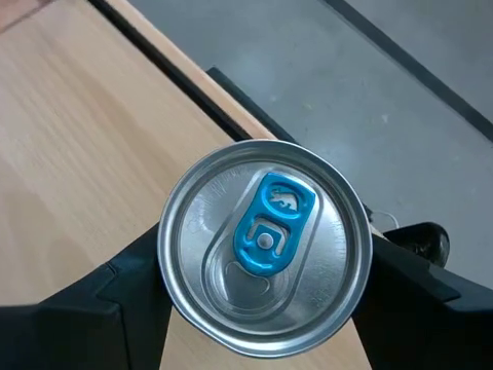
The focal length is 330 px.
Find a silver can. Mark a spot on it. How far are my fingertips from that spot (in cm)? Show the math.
Where the fingertips would meet: pixel (266, 240), depth ≈ 10.9 cm
Silver can: pixel (266, 239), depth ≈ 7.7 cm
Forward = object depth − fingertip depth = 7.7 − 10.9 = -3.2 cm
Right of the fingertips ≈ -0.3 cm
Down from the fingertips ≈ -0.6 cm
Straight-line distance = √(forward² + right² + down²) = √((-3.2)² + (-0.3)² + (-0.6)²) = 3.3 cm
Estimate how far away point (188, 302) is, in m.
0.074
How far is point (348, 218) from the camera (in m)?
0.081
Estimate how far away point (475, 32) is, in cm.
142.0
